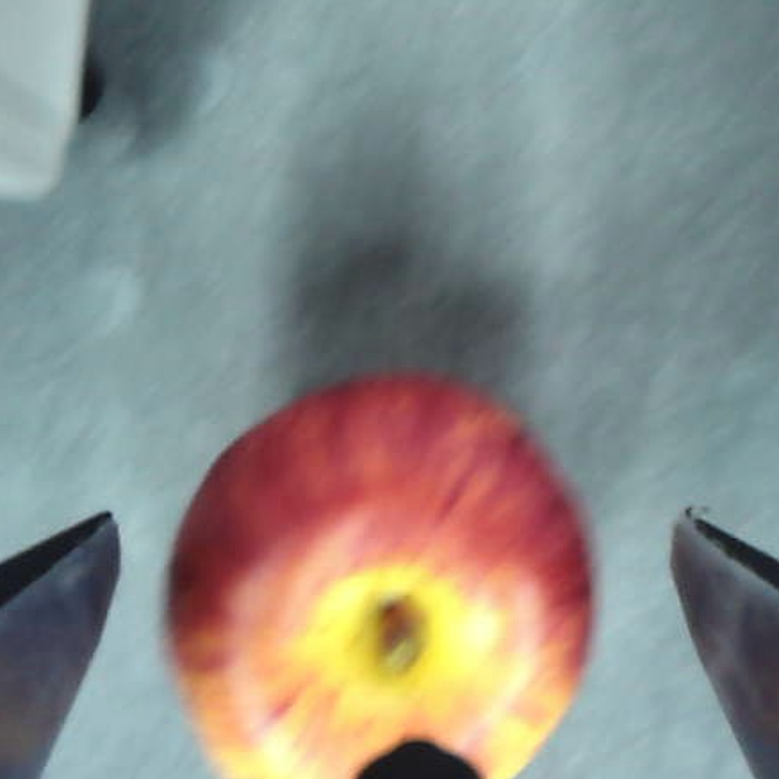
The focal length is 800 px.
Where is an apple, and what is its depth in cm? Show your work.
Position in the image: (378, 590)
Edge pixels: (168, 611), (588, 568)
Size in pixels = √((588 - 168)² + (611 - 568)²) = 422 px
True size ≈ 6.7 cm
Depth = focal length · true size / size in pixels = 800 · 6.7 / 422 = 12.7 cm
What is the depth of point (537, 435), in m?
0.187
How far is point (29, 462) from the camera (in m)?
0.198
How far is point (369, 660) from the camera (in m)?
0.124
